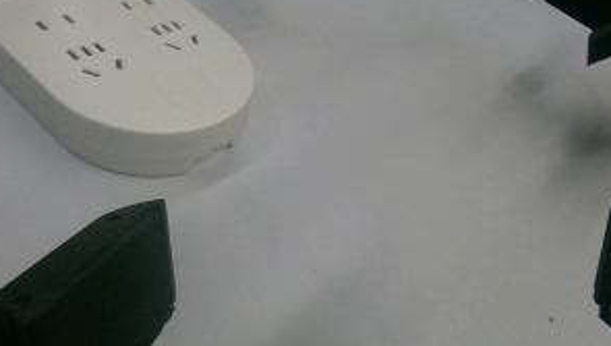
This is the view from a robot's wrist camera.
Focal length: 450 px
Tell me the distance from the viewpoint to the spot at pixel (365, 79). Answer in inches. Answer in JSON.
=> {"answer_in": 12.7}
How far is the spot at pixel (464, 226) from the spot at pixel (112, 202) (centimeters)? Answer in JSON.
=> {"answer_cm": 18.6}
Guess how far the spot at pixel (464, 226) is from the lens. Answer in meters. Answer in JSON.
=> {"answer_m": 0.255}
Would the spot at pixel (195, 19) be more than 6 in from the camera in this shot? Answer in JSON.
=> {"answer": true}
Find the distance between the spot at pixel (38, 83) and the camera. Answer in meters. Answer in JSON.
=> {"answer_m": 0.201}
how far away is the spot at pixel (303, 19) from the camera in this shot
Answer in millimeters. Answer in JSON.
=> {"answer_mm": 350}
